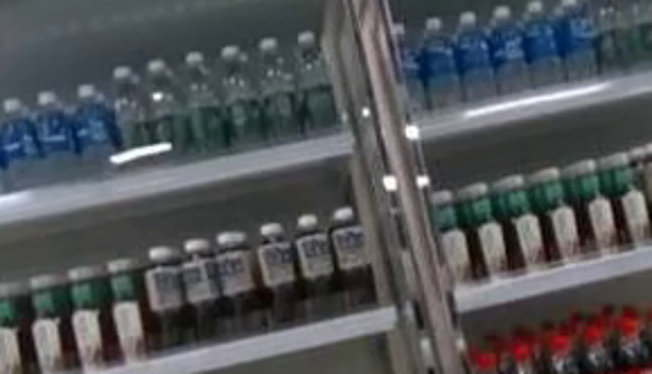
Checking: how far is the spot at pixel <195, 307> from the spot at pixel <427, 100>?
1: 0.6 meters 2: 0.4 meters

1

Give me the direct distance from the spot at pixel <438, 321> to the spot at pixel <253, 125>.
1: 0.3 meters 2: 1.0 meters 3: 0.5 meters

3

The spot at pixel <569, 303> vs the spot at pixel <195, 307>: is the first one nearer the camera?
1: Yes 2: No

2

